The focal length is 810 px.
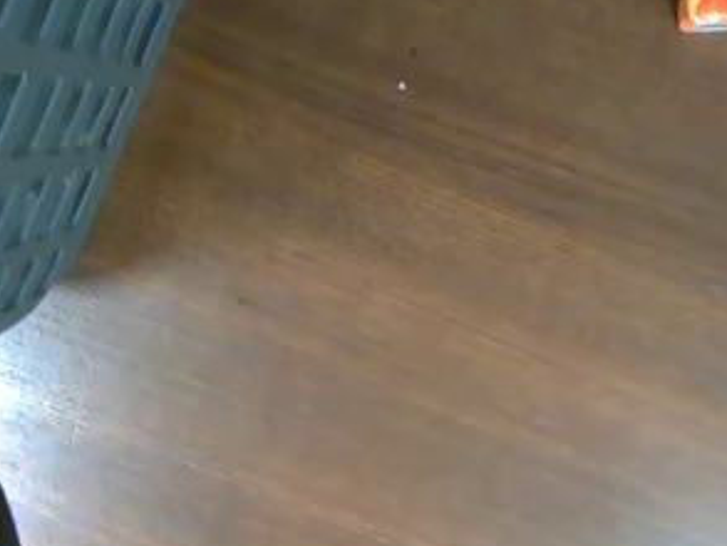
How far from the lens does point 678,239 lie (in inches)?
13.63

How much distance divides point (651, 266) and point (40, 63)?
0.254m

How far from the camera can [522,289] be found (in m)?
0.360

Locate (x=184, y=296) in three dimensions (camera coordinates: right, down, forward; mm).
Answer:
(-83, 11, 387)

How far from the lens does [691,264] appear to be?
1.137 feet

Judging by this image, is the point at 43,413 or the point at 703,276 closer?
the point at 703,276

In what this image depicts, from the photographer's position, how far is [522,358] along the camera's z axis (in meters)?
0.364

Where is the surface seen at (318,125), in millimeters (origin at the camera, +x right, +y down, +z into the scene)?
(-20, -67, 366)

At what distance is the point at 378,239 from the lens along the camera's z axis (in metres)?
0.368

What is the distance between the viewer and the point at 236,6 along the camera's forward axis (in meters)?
0.366

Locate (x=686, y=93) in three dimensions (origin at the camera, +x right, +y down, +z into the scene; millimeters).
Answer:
(140, -78, 338)

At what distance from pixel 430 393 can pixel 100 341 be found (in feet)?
0.525

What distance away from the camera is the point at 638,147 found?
1.129ft

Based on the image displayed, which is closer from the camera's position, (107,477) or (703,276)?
(703,276)

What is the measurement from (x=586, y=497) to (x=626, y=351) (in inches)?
2.78

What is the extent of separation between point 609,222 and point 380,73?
12.1cm

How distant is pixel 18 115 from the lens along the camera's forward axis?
24.3 cm

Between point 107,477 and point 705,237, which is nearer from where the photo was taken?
point 705,237

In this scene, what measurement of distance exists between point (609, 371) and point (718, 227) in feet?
0.262

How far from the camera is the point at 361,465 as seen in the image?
15.11 inches

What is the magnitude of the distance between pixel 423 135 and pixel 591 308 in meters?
0.109
